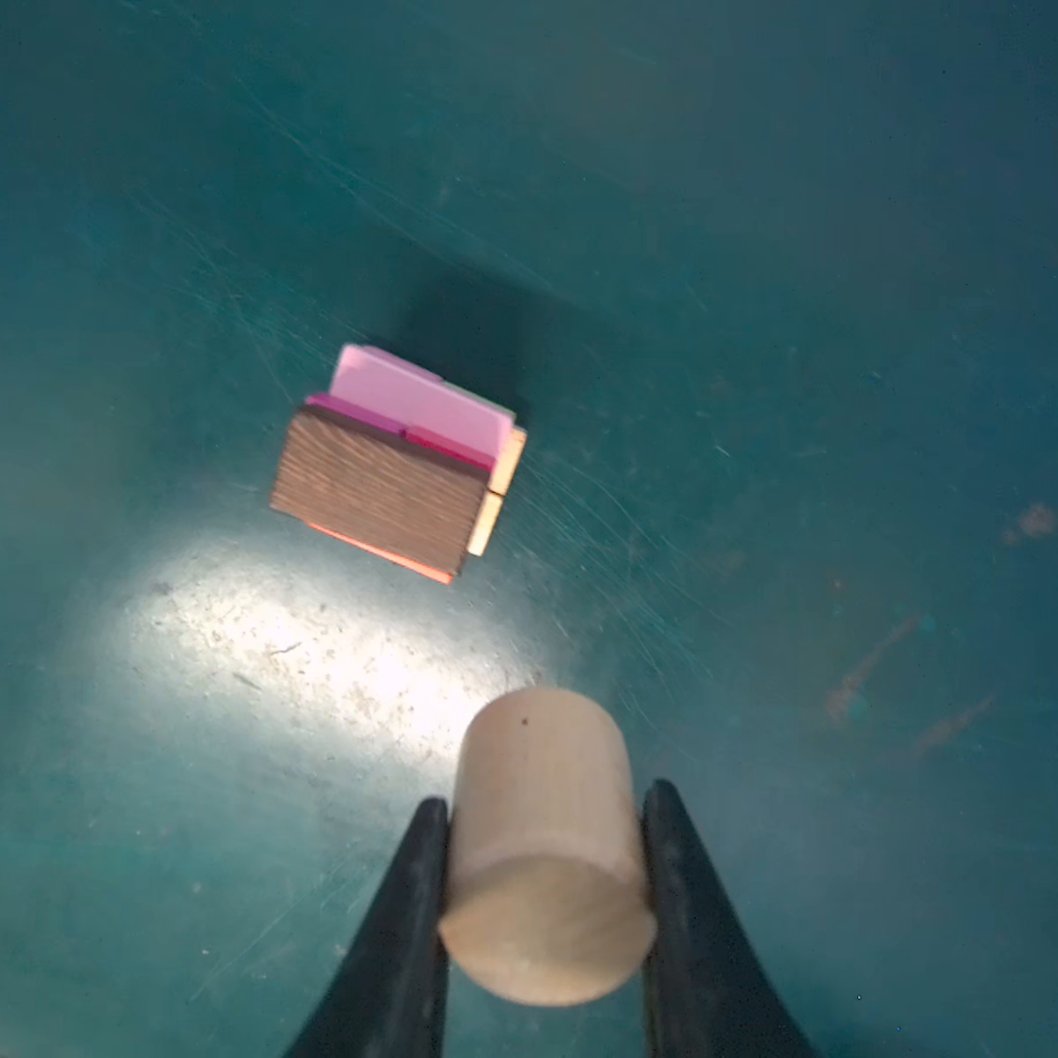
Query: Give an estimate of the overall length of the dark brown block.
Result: roughly 0.059 m
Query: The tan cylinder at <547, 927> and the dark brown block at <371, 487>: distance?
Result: roughly 0.121 m
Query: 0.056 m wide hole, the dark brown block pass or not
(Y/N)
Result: Y
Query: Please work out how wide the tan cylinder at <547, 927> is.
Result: roughly 0.026 m
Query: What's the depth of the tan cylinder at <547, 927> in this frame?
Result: roughly 0.077 m
